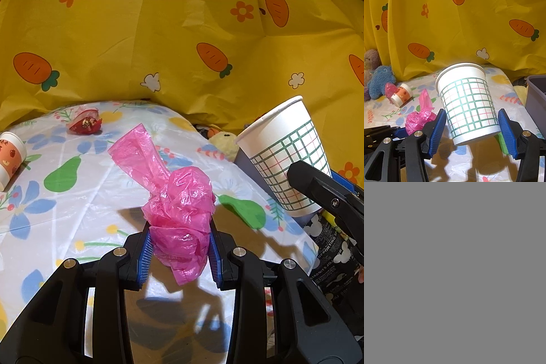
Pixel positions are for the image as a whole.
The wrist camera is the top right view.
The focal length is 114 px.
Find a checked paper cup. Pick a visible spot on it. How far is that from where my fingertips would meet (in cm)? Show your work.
Where the fingertips would meet: at (472, 115), depth ~ 12.9 cm
Checked paper cup: at (469, 102), depth ~ 10.5 cm
Ahead = object depth - fingertip depth = 10.5 - 12.9 = -2.4 cm
Right of the fingertips ~ -0.3 cm
Down from the fingertips ~ -2.0 cm
Straight-line distance = sqrt(ahead**2 + right**2 + down**2) = sqrt((-2.4)**2 + (-0.3)**2 + (-2.0)**2) = 3.1 cm
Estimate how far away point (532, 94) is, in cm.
25.1
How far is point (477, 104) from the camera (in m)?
0.104
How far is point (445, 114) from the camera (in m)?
0.113
